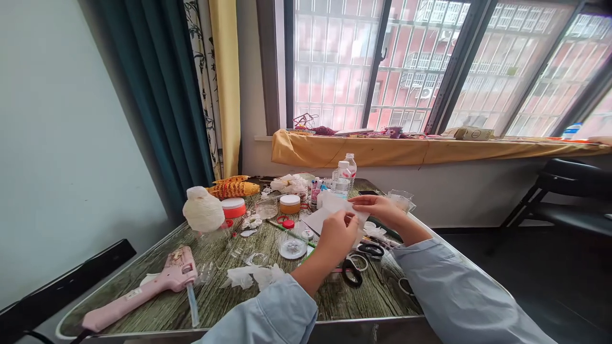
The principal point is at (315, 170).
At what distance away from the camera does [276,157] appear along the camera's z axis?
67.9cm

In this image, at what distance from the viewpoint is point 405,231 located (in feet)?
0.952

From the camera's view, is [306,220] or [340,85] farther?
[340,85]

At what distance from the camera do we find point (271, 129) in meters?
0.751

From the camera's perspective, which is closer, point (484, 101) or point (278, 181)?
point (278, 181)

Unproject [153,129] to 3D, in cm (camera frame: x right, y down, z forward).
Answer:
(-53.5, -18.2, 50.4)

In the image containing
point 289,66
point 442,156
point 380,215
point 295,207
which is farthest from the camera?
point 289,66

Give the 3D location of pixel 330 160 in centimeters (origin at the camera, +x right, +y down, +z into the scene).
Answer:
(7.8, -7.3, 77.2)

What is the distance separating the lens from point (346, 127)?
153.4 cm

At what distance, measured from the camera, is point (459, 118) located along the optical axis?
5.836 feet

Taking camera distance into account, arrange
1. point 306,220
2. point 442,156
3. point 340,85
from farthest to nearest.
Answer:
point 340,85, point 442,156, point 306,220

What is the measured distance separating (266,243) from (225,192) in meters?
0.252

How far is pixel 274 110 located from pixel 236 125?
7.81 inches

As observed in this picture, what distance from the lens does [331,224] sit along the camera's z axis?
11.15 inches

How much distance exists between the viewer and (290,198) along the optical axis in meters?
0.509

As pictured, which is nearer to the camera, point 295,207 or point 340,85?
point 295,207

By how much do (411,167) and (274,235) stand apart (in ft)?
3.049

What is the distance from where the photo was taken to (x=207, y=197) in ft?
1.094

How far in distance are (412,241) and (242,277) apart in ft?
1.024

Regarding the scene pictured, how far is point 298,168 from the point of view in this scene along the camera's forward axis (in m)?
0.837

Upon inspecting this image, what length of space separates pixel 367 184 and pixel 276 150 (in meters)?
0.529

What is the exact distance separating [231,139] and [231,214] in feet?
1.303

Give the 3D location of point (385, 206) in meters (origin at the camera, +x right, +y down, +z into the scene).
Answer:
(0.151, 0.099, 0.324)
